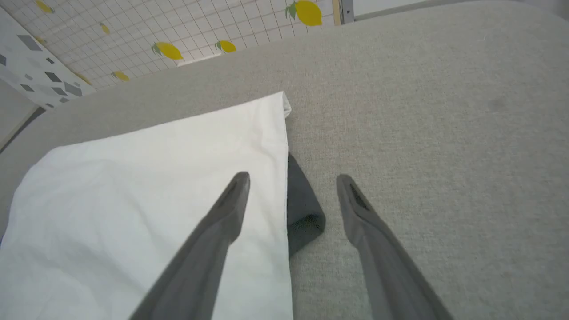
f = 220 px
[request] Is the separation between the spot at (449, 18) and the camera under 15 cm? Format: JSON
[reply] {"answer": false}
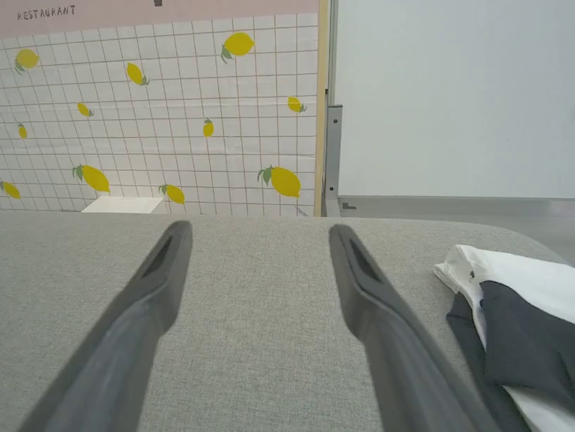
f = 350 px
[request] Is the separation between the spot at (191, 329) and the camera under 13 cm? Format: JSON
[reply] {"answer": false}
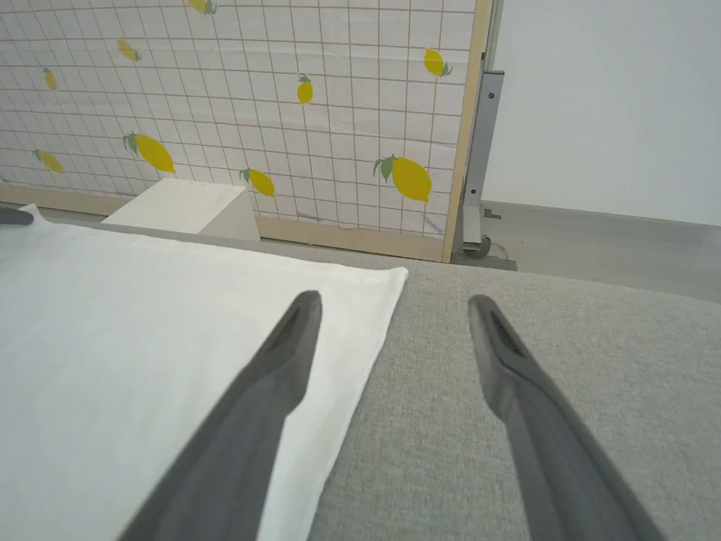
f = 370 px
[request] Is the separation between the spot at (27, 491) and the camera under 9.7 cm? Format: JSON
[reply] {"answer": false}
